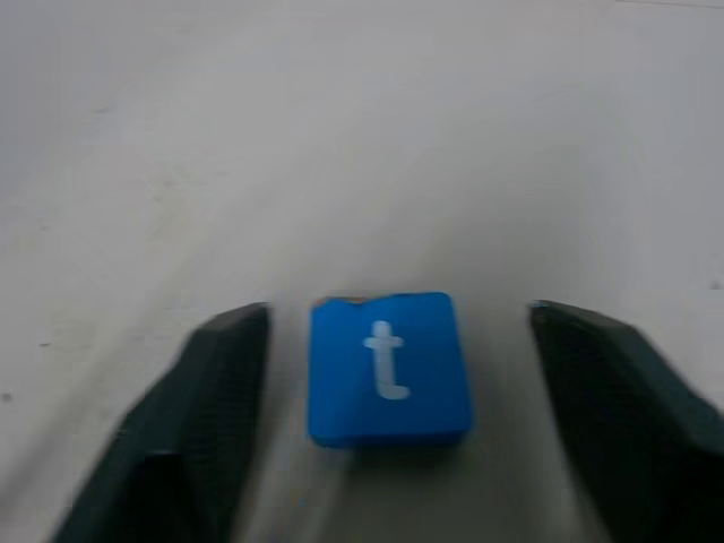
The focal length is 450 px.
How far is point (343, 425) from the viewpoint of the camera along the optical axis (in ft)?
0.26

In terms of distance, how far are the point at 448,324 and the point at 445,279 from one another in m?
0.02

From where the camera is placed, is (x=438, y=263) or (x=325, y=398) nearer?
(x=325, y=398)

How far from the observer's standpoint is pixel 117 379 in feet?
0.31

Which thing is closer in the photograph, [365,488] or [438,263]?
[365,488]

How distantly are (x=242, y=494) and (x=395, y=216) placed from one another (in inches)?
2.87

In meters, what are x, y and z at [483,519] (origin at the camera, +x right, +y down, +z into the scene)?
(0.022, 0.043, 0.077)

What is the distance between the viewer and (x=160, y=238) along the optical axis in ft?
0.39

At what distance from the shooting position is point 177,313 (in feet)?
0.34

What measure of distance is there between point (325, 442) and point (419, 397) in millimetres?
19

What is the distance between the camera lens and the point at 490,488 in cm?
8.1

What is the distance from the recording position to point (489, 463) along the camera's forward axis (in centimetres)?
8.4

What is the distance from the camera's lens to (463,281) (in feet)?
0.35

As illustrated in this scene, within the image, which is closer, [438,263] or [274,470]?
[274,470]

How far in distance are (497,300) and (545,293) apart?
0.036 ft

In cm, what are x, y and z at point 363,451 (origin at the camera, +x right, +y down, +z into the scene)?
(0.1, 3.6, 8.8)

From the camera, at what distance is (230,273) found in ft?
0.36

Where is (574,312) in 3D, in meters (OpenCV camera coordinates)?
(0.042, 0.008, 0.087)

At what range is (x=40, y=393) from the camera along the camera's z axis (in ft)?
0.31

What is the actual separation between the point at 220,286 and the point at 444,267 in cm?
5.4

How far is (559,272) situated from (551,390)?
2.9cm
